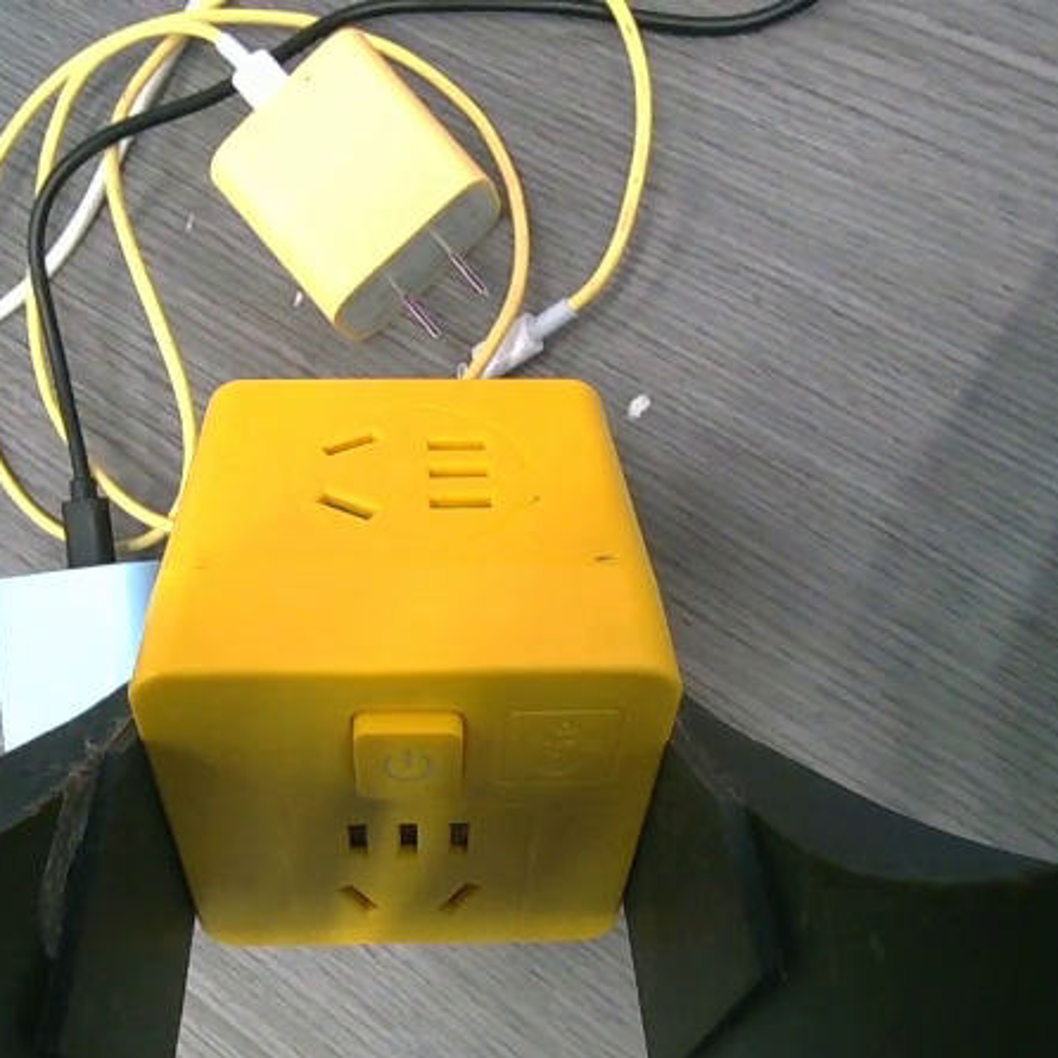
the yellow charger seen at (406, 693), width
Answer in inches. 2 inches
